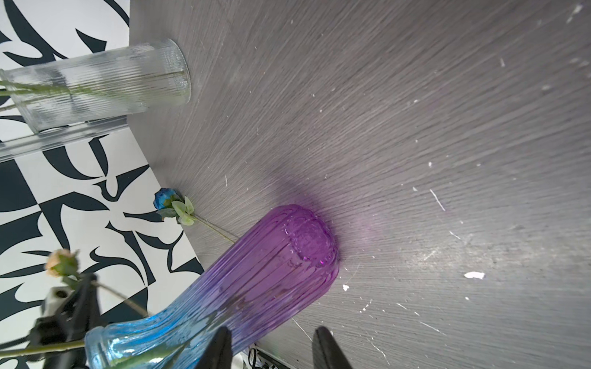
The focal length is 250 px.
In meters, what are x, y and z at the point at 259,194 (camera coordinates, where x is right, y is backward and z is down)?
(-0.053, -0.353, 0.015)

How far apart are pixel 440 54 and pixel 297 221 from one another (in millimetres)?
170

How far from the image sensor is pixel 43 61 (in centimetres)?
46.7

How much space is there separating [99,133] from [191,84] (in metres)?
0.565

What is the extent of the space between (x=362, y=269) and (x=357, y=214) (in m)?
0.062

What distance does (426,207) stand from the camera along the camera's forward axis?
19.4cm

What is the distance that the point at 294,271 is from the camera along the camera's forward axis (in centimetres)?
24.4

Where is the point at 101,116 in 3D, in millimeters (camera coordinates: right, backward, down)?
(-266, -324, -87)

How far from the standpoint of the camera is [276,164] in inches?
11.82

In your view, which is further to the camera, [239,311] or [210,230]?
[210,230]

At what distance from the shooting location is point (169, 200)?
616 millimetres

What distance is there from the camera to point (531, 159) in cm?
14.6

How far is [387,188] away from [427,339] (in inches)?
5.55

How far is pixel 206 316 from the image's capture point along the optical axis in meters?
0.199

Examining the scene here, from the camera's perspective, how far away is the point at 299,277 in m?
0.244

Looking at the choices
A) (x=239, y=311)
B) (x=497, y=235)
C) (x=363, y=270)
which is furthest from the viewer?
(x=363, y=270)

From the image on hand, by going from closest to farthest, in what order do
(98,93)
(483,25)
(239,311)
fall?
1. (483,25)
2. (239,311)
3. (98,93)

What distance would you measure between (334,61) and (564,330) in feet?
0.727

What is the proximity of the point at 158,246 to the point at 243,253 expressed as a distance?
0.650 meters

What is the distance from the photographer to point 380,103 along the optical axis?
7.47 inches

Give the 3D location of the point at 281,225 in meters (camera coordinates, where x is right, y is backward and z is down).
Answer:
(-0.016, -0.257, 0.041)

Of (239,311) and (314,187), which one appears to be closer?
(239,311)

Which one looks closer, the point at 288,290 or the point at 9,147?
the point at 288,290
